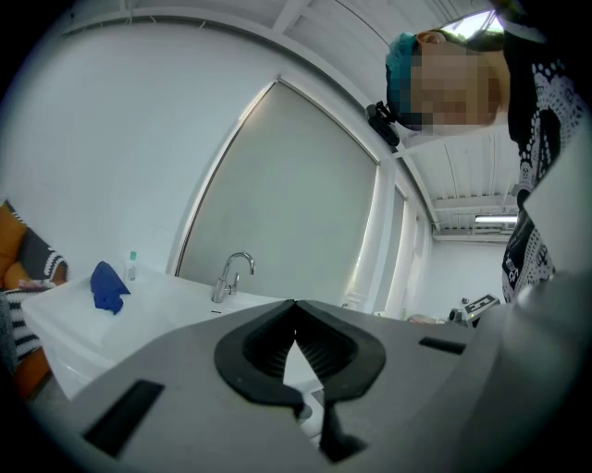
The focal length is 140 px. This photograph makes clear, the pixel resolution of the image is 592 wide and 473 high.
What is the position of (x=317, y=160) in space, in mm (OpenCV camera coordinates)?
(210, -632, 1139)

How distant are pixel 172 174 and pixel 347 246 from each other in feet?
4.717

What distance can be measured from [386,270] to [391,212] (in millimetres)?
855

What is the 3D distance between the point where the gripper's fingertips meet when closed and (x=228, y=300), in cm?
62.8

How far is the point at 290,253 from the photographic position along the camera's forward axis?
1015 millimetres

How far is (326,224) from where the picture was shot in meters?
1.186

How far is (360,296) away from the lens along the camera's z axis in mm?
463

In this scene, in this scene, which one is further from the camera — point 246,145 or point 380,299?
point 380,299

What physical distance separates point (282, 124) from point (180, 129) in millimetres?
766

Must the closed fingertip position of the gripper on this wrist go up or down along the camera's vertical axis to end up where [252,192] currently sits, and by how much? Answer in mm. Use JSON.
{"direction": "up", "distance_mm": 310}

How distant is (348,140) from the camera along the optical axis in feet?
4.493

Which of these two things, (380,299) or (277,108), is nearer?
(277,108)

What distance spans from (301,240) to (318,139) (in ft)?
3.098

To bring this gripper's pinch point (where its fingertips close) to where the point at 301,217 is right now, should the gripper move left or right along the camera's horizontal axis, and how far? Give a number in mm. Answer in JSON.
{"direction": "right", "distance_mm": 48}

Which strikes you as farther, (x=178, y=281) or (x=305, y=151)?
(x=305, y=151)

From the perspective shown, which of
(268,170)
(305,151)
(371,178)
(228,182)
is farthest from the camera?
(371,178)

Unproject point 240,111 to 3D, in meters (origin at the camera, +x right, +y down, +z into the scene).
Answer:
(-0.313, -0.720, 0.645)

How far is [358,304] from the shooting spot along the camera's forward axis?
0.452 m

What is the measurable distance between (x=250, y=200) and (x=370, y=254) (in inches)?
52.16

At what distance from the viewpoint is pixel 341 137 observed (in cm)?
131.8

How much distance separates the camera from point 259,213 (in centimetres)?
89.4

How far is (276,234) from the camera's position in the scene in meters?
0.955

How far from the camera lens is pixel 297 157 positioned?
1035 mm

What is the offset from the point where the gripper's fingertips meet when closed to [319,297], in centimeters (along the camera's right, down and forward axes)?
(22.2, 53.6, 105.7)

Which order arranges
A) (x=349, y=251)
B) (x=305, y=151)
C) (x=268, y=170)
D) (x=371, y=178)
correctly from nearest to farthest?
(x=268, y=170) → (x=305, y=151) → (x=349, y=251) → (x=371, y=178)

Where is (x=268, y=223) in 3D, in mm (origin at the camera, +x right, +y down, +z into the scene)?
(-168, -61, 927)

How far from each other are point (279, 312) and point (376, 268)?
1558 millimetres
